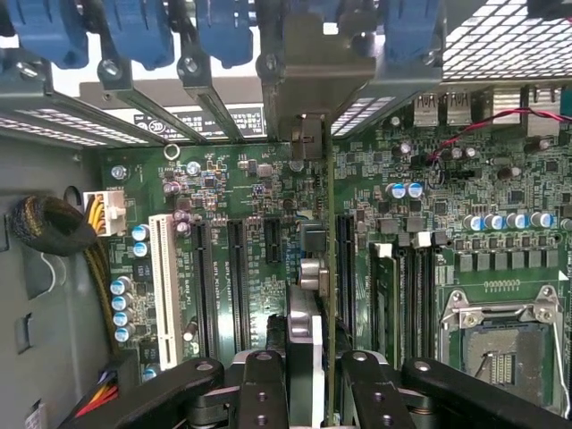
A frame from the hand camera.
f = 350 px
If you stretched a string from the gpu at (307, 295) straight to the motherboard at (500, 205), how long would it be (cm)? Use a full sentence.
The segment joining the gpu at (307, 295) and the motherboard at (500, 205) has a length of 14.0 cm.
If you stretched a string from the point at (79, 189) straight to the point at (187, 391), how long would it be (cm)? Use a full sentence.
The segment joining the point at (79, 189) and the point at (187, 391) has a length of 14.3 cm.
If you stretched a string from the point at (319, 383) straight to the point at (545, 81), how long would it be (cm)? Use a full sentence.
The segment joining the point at (319, 383) and the point at (545, 81) has a length of 17.2 cm.
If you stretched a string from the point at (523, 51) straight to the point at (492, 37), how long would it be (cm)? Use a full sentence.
The segment joining the point at (523, 51) and the point at (492, 37) has a length of 2.5 cm.
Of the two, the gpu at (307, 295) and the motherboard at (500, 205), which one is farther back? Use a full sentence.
Seen from the camera, of the gpu at (307, 295) and the motherboard at (500, 205) the further one is the motherboard.
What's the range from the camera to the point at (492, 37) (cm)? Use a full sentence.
Measured from the camera, the point at (492, 37) is 11.3 cm away.
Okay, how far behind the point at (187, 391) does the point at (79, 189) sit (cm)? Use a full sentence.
How much farther the point at (79, 189) is than the point at (187, 391) from the camera: 9.8 cm.
